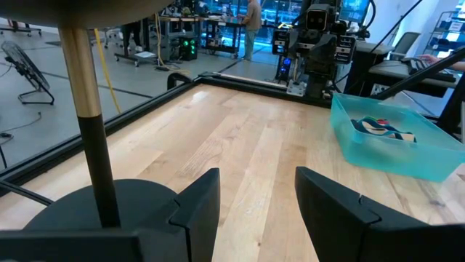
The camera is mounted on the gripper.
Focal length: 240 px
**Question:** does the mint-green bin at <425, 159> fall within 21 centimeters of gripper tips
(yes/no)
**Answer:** no

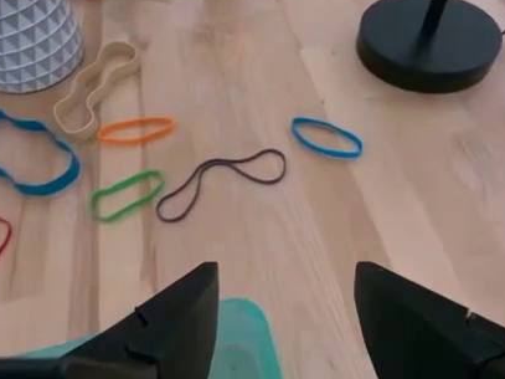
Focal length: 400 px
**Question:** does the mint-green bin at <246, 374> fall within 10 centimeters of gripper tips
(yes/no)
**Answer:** no

